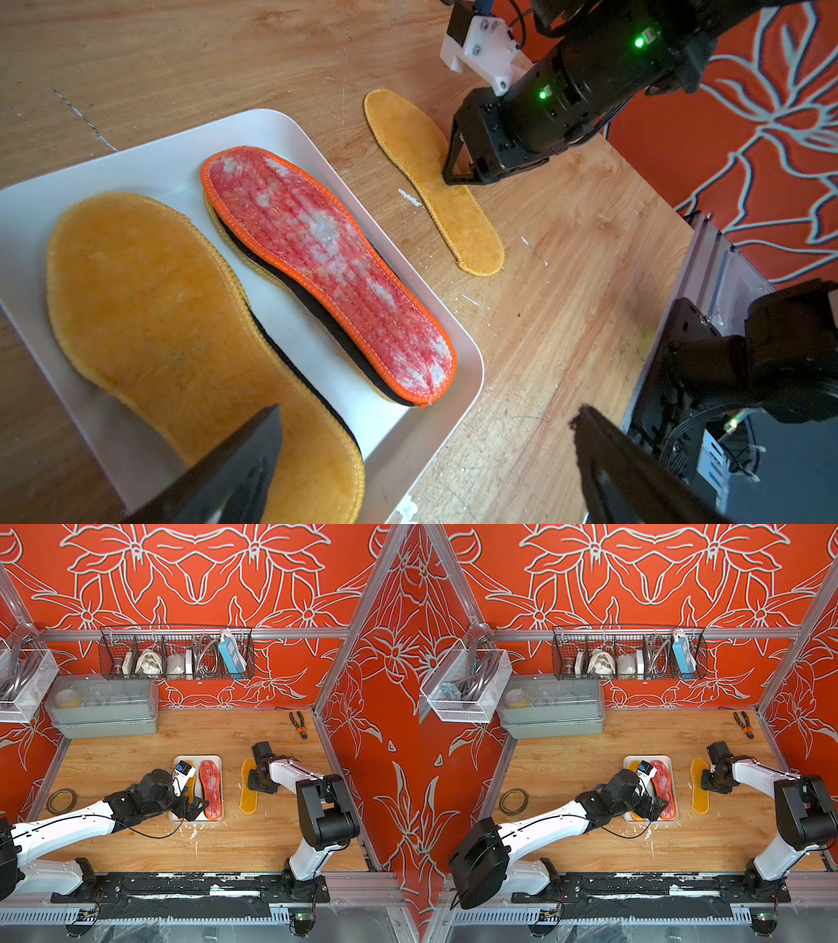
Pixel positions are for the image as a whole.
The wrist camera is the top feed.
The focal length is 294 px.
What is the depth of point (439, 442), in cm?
18.8
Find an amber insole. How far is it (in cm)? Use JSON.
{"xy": [150, 308], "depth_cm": 16.4}
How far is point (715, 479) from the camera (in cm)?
29.4
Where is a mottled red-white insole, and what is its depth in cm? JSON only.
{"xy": [325, 272], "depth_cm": 21.2}
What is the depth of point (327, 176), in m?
0.240
